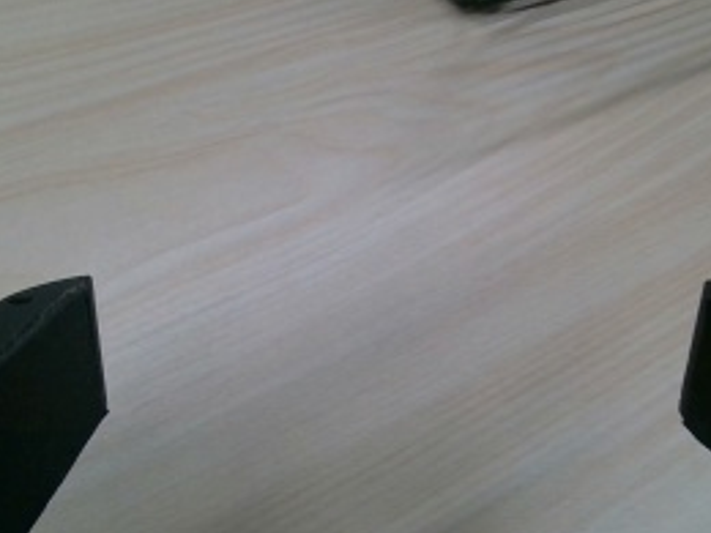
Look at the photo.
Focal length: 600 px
Input: Depth estimate for the surface at <597, 203>, please. Use inches. Reply in plain English.
Output: The image puts the surface at <597, 203> at a depth of 7.0 inches.
Input: If you stretched a string from the surface at <493, 381> straight to the surface at <113, 517>, how long would it be (inches)? Reply in plain English.
Output: The estimated distance from the surface at <113, 517> to the surface at <493, 381> is 3.5 inches.
Input: Taking depth into account, what's the distance between the surface at <206, 91> and the surface at <597, 203> (inches)? Reply in plain English.
Output: As the crow flies, the surface at <206, 91> to the surface at <597, 203> is 4.9 inches.
Input: Let me know the depth of the surface at <206, 91>. Use inches. Reply in plain English.
Output: The surface at <206, 91> is at a depth of 7.3 inches.
Input: Find the distance between the surface at <113, 517> and the camera. Use inches. Reply in plain English.
Output: The surface at <113, 517> has a depth from the camera of 4.7 inches.
